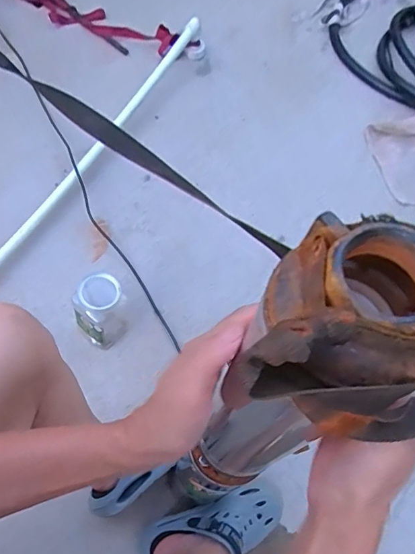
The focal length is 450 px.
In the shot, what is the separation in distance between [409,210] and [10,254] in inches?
36.59

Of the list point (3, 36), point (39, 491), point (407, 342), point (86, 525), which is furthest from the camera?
point (3, 36)

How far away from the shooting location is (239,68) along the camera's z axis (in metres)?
1.35

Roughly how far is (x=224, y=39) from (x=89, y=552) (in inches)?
51.83

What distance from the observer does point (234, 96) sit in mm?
1319

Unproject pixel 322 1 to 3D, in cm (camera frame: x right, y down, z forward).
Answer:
(29.5, -74.2, 154.8)

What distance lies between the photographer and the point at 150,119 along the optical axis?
3.884 ft

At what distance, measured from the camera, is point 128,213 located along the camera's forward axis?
3.555ft

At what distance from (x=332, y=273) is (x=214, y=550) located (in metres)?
0.58

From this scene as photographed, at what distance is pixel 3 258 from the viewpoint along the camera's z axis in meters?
0.92

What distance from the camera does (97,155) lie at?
110.2cm

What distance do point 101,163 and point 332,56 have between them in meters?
0.73

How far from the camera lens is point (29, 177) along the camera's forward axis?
3.536 feet

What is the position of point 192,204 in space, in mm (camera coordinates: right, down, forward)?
(-49, -148, 1098)

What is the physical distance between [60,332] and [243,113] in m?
0.76

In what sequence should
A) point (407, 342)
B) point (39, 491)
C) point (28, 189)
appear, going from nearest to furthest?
point (407, 342) < point (39, 491) < point (28, 189)

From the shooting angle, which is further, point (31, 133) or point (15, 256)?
point (31, 133)

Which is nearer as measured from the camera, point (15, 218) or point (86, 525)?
point (86, 525)

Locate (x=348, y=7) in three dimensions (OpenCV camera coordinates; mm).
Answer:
(362, -716, 1534)

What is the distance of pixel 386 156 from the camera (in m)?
1.26

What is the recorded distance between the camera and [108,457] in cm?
28.9

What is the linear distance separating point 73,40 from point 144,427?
1.29 m

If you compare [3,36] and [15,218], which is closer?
[15,218]
